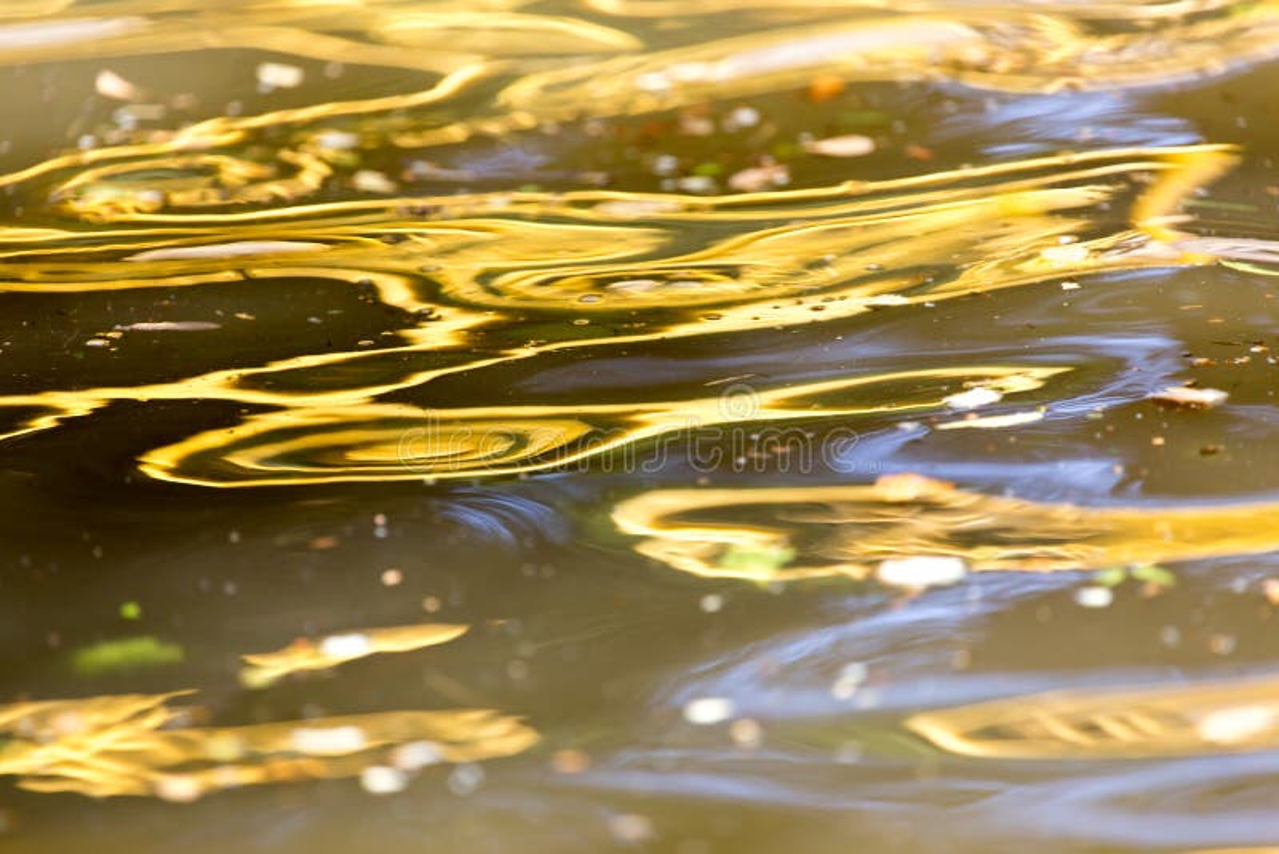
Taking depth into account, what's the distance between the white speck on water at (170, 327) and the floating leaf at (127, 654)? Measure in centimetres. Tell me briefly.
Close to 29.6 cm.
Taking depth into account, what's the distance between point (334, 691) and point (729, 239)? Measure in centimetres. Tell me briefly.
Close to 44.8 cm.
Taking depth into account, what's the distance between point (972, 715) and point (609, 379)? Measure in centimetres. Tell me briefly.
Close to 28.8 cm.
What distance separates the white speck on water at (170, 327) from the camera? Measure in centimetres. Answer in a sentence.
It's about 103.9 cm away.
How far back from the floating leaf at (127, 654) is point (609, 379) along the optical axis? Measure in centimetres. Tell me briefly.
About 18.7 cm.
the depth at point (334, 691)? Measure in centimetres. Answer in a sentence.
Point (334, 691) sits about 75.3 cm away.
